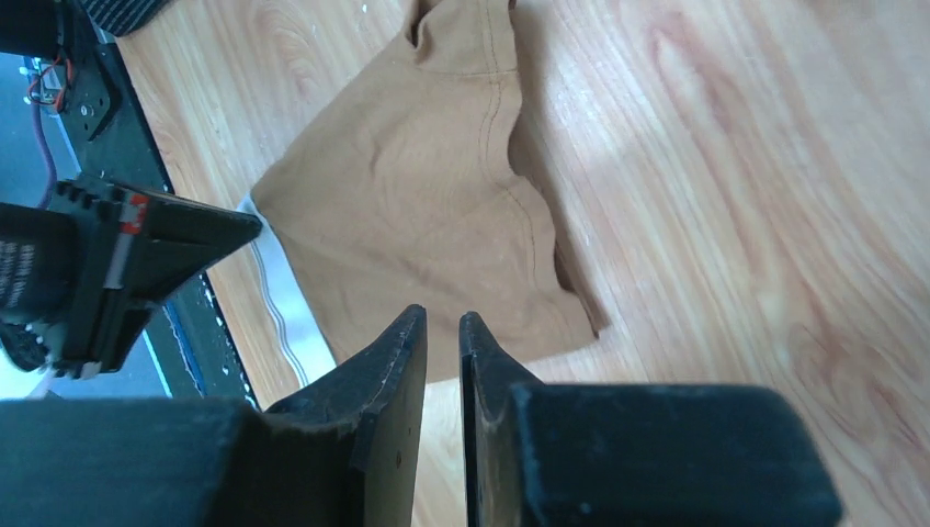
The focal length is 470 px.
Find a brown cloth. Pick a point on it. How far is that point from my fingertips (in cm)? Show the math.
Where the fingertips would meet: at (441, 317), depth ≈ 14.9 cm
Brown cloth: at (411, 224), depth ≈ 25.9 cm
Forward = object depth - fingertip depth = 25.9 - 14.9 = 11.0 cm
Right of the fingertips ≈ -2.1 cm
Down from the fingertips ≈ -3.8 cm
Straight-line distance = sqrt(forward^2 + right^2 + down^2) = sqrt(11.0^2 + (-2.1)^2 + (-3.8)^2) = 11.8 cm
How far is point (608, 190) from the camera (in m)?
0.205
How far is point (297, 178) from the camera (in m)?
0.296
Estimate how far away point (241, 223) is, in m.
0.304
